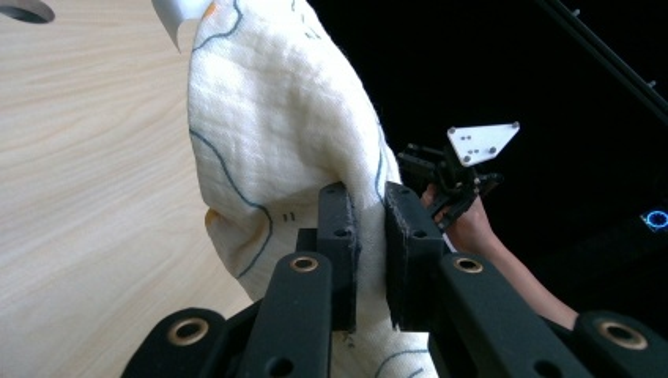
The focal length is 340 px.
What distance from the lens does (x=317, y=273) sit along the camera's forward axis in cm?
6.8

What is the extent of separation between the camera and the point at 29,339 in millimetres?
194

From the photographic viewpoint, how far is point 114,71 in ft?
1.150

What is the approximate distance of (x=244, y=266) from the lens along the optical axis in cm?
12.9

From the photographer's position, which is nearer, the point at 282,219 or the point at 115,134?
the point at 282,219

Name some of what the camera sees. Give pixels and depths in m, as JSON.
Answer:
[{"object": "pale wood worktop", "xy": [85, 158], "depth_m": 0.278}]

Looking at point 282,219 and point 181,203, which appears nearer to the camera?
point 282,219

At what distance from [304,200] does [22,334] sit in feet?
0.663

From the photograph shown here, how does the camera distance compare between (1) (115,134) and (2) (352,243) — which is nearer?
(2) (352,243)

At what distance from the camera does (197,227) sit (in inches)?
11.79

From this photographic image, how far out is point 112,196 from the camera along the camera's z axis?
0.271 meters

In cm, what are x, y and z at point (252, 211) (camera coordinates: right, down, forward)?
(-2.7, 0.7, 11.4)

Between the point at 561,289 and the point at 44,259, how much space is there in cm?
160.4

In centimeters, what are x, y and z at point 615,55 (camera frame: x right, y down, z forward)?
(78.8, -37.4, 95.1)

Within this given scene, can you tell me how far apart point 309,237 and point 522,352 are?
0.172 ft

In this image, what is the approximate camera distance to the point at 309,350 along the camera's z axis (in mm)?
50

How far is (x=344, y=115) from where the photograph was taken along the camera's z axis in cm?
9.4

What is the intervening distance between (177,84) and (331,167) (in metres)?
0.364
